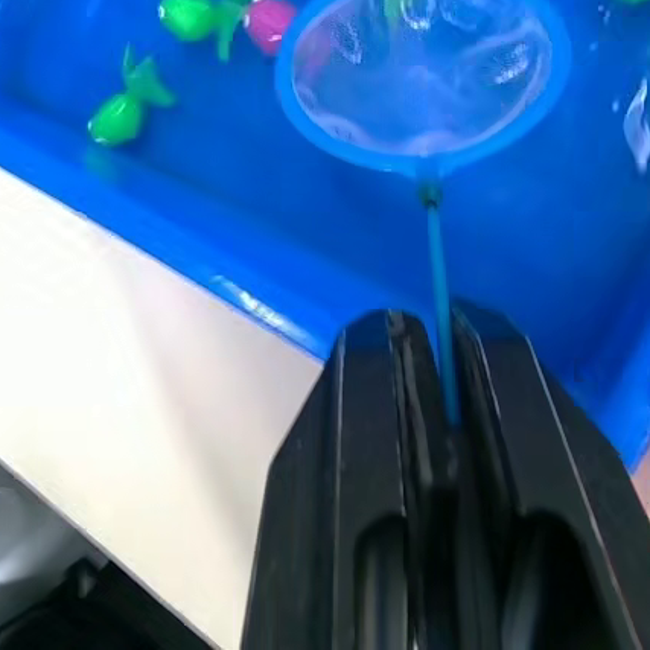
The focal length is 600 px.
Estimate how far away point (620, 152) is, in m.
0.17
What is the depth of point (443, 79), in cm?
15.7
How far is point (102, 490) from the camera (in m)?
0.26
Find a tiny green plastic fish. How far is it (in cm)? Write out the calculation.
Location: (116, 124)
Edges: (115, 145), (154, 67)
Size in pixels = √((154 − 115)² + (145 − 67)²) = 87 px
Physical size ≈ 3.2 cm
Depth = focal length × physical size / size in pixels = 600 × 3.2 / 87 = 22.1 cm
